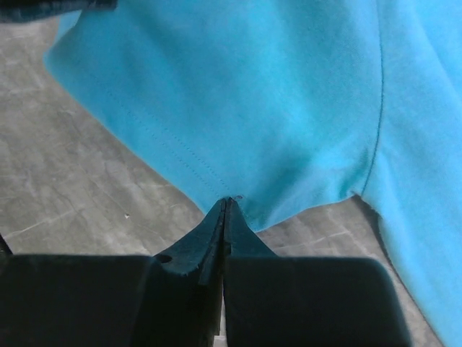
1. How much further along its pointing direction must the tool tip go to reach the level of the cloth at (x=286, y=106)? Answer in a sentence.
Measured along the approach axis, the fingertips are short of the cloth at (x=286, y=106) by 1.2 inches.
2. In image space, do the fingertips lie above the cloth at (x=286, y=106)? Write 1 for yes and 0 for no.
0.
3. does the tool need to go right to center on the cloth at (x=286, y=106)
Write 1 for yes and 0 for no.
1
